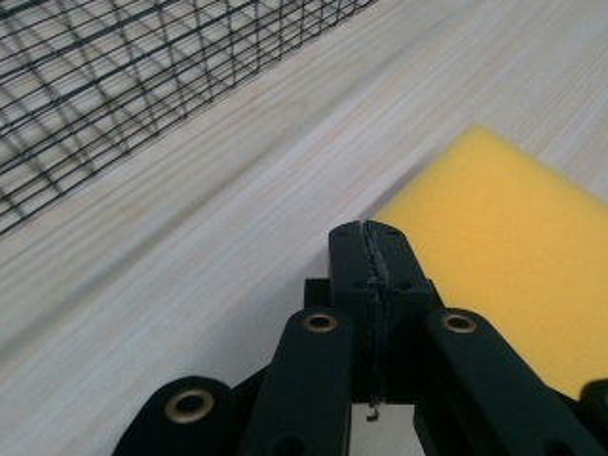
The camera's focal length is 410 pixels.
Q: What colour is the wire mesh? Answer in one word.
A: Black
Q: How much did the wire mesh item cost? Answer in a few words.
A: Can't tell from the photo.
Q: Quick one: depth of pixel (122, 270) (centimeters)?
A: 13.6cm.
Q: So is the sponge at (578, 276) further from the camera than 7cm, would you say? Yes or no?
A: Yes.
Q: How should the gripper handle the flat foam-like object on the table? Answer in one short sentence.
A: Grip it gently by an edge, since it looks soft and could be squashed.
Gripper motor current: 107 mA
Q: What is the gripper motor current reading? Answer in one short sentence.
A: The gripper motor current is 107 mA.
